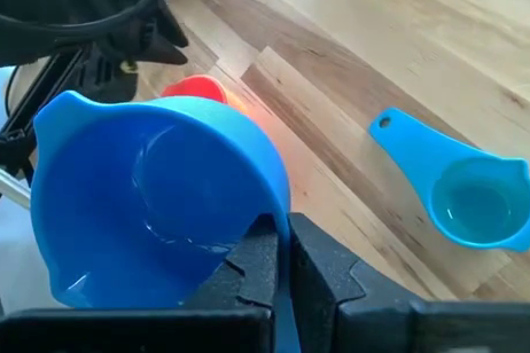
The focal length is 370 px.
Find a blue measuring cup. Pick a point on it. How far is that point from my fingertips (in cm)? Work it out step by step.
Where the fingertips would meet: at (282, 229), depth: about 10.9 cm
Blue measuring cup: at (473, 186), depth: about 24.8 cm
Forward = object depth - fingertip depth = 24.8 - 10.9 = 13.9 cm
Right of the fingertips: about 14.2 cm
Down from the fingertips: about -0.5 cm
Distance = sqrt(forward^2 + right^2 + down^2) = sqrt(13.9^2 + 14.2^2 + (-0.5)^2) = 19.9 cm
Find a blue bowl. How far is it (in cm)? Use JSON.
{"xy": [160, 178], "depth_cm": 13.9}
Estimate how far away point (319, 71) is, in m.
0.347
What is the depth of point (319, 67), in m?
0.348
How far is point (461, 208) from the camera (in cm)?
25.2
